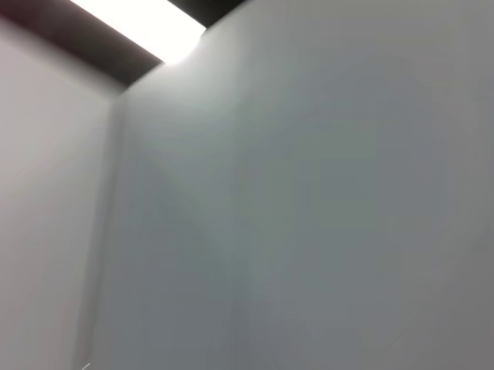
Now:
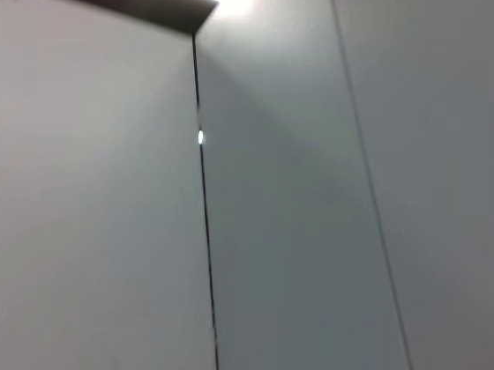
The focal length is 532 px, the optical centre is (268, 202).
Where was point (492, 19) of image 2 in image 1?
[332, 177]
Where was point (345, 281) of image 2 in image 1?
[203, 339]
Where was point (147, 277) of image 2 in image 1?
[27, 312]
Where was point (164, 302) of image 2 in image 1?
[38, 337]
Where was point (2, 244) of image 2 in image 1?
out of view
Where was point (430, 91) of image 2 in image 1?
[286, 211]
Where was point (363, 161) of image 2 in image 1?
[233, 249]
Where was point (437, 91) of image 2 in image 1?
[291, 213]
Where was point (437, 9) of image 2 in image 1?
[300, 156]
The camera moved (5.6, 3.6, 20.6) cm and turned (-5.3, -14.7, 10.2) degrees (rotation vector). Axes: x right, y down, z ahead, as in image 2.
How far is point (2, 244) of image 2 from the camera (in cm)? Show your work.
Same point in image 1: out of view, so can't triangulate
Depth by eye ≈ 77.4 cm
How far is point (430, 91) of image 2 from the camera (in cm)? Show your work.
Same point in image 1: (286, 211)
Lens distortion: small
Without the rotation = (286, 211) rotated by (5.3, 14.7, -10.2) degrees = (423, 145)
Disparity in y = 145 − 91 = 54 px
Pixels from centre = 145 − 202 = -57 px
Depth = (focal length × move down − pixels from centre × move ahead) / disparity = (532 × 3.6 − (-57) × 20.6) / 54 = (1915.2 − (-1174.2)) / 54 = 3089.4 / 54 = 57.2 cm
